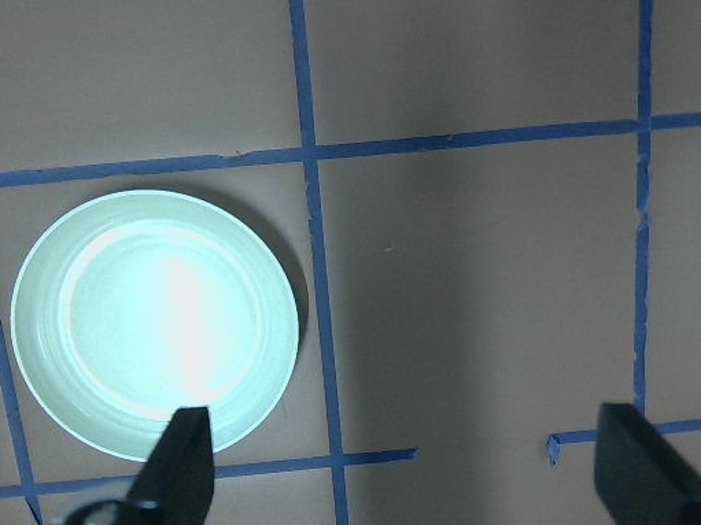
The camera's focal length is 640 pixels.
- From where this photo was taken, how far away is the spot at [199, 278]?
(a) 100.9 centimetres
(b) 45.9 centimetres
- (b)
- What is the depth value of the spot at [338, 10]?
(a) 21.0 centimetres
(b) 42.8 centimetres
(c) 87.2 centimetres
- (b)
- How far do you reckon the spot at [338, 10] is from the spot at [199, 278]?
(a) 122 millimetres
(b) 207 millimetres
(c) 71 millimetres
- (b)
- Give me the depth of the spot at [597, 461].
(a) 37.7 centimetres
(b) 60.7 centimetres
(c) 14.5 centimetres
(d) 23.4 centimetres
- (c)
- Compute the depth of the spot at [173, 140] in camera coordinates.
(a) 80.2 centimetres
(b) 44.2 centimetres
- (b)
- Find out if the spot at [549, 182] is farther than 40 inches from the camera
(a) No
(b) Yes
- (a)
